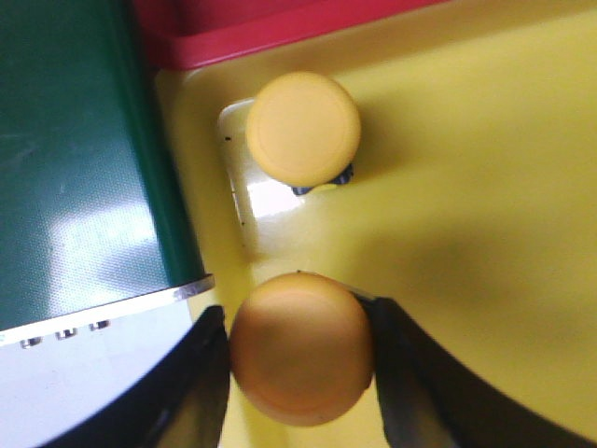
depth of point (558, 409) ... 22.0 cm
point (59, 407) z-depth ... 24.6 cm
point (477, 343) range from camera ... 22.2 cm
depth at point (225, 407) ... 10.4 cm
